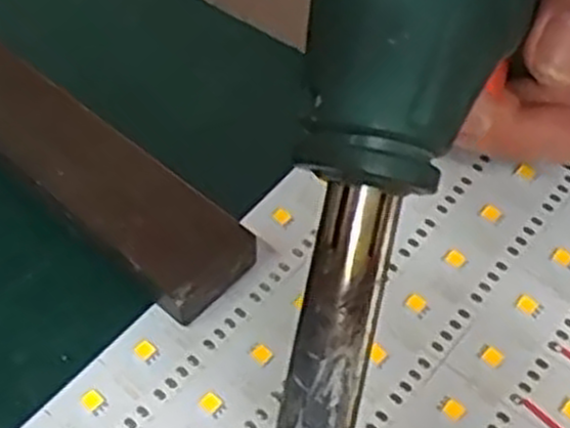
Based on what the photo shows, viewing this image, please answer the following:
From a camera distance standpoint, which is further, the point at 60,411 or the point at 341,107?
the point at 60,411

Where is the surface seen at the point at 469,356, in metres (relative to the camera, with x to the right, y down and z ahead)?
(0.049, 0.038, 0.219)

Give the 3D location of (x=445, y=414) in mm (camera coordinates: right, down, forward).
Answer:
(41, 51, 209)

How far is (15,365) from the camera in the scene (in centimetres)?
21.4

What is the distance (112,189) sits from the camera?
230mm

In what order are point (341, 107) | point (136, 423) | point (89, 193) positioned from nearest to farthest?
point (341, 107) < point (136, 423) < point (89, 193)

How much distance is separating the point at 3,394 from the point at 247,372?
6.4 centimetres

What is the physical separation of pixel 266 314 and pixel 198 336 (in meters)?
0.020

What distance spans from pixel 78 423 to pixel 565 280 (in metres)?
0.138

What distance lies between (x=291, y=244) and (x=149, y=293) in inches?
1.72

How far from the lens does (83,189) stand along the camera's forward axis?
0.231 meters

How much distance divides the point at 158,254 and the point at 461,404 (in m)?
0.088

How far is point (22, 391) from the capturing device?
0.684 feet

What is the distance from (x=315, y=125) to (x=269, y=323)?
0.093 m

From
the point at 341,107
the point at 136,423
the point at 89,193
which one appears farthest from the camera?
the point at 89,193

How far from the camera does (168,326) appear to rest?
0.729 ft

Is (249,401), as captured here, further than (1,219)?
No

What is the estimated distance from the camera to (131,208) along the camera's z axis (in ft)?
0.740

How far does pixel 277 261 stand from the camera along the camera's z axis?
0.774 feet

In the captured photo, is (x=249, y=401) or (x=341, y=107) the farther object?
(x=249, y=401)

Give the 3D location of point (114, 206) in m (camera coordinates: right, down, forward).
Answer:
(-0.048, -0.002, 0.227)

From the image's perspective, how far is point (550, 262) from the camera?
0.769 ft

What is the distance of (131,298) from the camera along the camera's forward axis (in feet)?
0.740
